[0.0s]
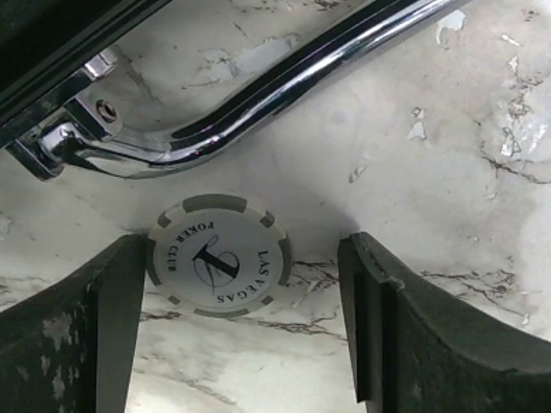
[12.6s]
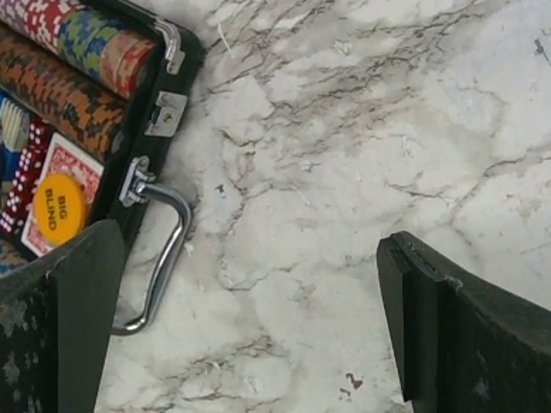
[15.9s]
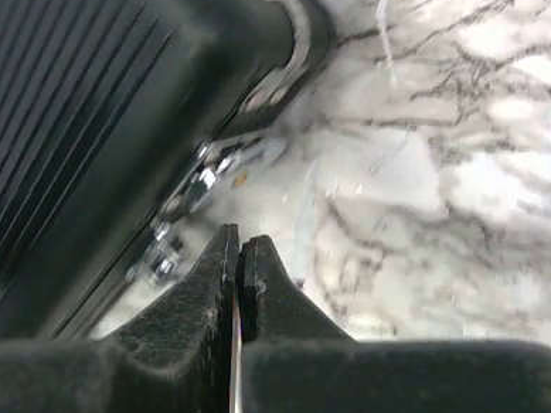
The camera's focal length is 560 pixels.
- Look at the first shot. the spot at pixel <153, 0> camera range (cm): 8.4
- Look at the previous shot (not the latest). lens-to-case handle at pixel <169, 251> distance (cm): 36.0
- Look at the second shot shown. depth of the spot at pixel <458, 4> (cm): 26.6
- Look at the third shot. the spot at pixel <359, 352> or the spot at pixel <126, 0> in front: spot at pixel <359, 352>
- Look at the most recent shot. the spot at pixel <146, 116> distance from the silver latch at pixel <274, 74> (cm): 3.3
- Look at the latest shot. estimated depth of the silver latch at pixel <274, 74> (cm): 13.6
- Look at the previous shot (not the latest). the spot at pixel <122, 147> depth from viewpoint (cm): 33.6
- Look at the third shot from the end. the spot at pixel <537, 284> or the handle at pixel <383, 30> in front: handle at pixel <383, 30>
